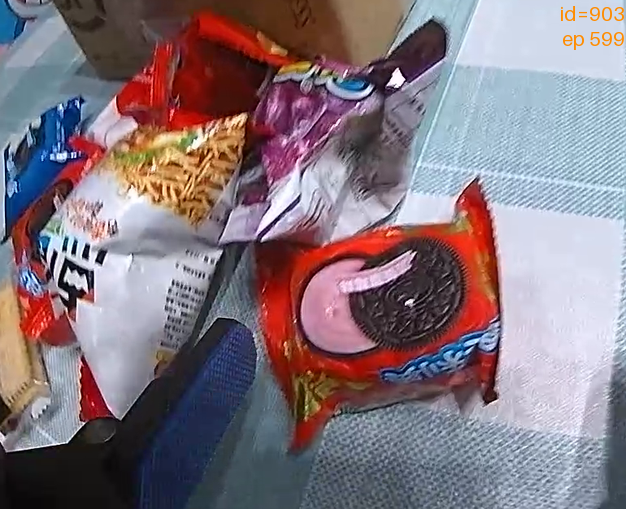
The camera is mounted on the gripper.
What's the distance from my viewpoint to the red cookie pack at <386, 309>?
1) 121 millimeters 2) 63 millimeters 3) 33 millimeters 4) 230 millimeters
1)
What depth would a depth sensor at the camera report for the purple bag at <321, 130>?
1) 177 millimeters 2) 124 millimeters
2)
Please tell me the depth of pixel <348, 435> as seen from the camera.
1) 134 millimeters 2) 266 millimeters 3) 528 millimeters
1)
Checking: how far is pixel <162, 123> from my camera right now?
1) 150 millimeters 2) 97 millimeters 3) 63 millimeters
1)
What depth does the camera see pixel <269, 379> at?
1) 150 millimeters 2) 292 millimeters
1)
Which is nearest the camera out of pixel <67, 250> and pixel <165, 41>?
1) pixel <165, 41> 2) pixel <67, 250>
2)
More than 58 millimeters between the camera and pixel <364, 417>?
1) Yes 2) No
1)
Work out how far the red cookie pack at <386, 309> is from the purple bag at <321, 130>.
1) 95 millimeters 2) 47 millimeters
2)
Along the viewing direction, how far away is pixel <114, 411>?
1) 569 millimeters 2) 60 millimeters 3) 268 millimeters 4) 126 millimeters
4)
